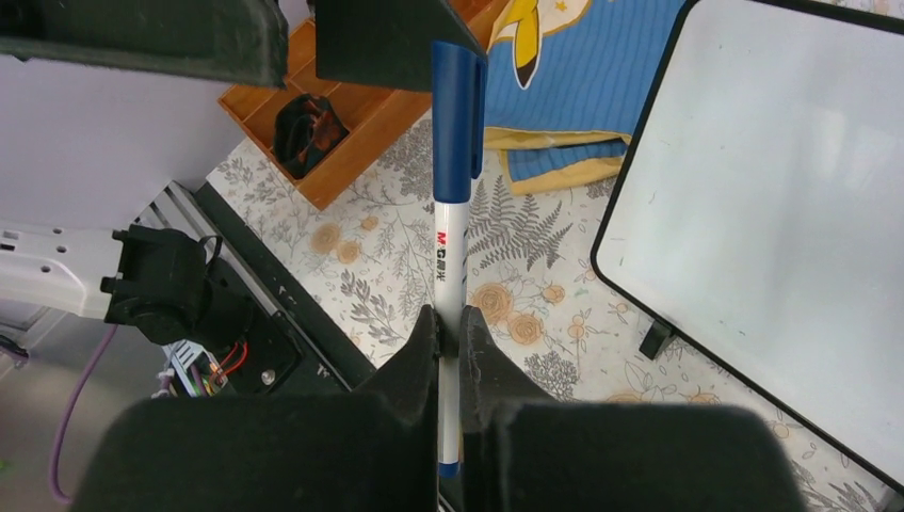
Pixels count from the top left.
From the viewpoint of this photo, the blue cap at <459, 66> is 11.8 cm away.
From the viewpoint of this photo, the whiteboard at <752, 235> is 27.0 cm away.
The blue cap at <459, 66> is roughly 1.4 cm across.
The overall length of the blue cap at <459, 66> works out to 4.0 cm.
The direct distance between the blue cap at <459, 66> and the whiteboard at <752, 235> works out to 23.3 cm.
